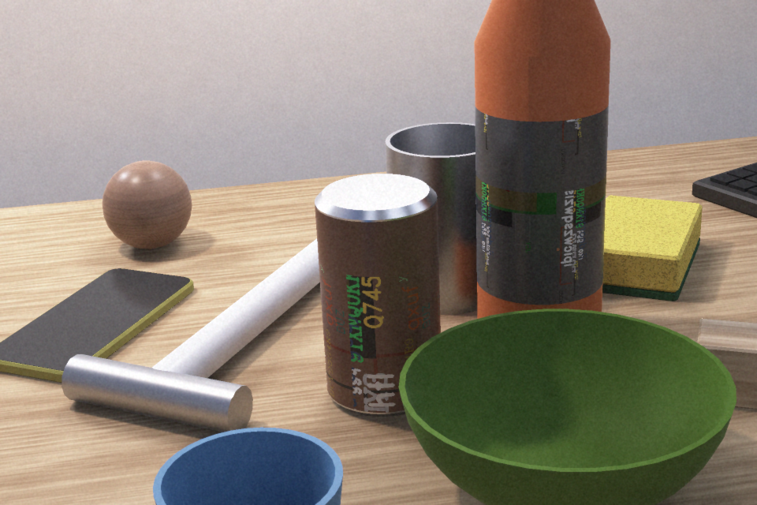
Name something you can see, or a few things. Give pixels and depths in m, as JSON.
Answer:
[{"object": "ball", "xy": [147, 204], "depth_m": 0.854}, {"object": "sponge", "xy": [649, 246], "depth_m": 0.774}]

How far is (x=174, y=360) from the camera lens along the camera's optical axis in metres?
0.666

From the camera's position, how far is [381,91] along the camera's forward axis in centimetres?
116.2

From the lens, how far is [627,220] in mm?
819

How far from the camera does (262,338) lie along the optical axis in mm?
745

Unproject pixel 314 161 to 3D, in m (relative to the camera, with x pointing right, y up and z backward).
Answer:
(-0.065, 0.092, -1.177)

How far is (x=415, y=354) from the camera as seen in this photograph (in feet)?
1.945

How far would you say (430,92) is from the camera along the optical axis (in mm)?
1171

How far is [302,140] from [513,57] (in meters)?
0.559

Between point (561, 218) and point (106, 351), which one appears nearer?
point (561, 218)

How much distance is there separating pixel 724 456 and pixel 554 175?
0.572 ft

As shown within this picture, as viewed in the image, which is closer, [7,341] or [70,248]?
[7,341]

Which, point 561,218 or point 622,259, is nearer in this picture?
point 561,218

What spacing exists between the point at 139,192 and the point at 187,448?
1.365ft

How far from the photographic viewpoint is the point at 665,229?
0.801 m

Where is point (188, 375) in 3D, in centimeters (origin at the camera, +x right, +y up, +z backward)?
(-10.5, -6.8, -64.6)

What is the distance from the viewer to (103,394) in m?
0.656

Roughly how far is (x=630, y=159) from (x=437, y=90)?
0.738 ft
